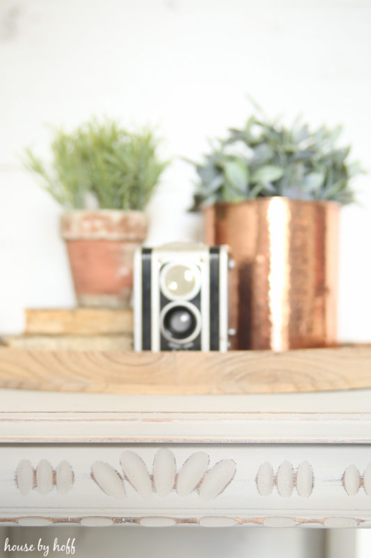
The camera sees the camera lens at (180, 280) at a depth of 0.756 m.
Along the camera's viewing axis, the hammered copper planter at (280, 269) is 0.778 m out.
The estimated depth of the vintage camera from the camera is 0.752 m.
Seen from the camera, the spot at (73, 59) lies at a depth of 1.006 m.
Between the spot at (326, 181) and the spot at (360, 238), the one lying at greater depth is the spot at (360, 238).
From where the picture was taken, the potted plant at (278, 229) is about 0.779 m away.
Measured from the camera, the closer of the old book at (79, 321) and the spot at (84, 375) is the spot at (84, 375).
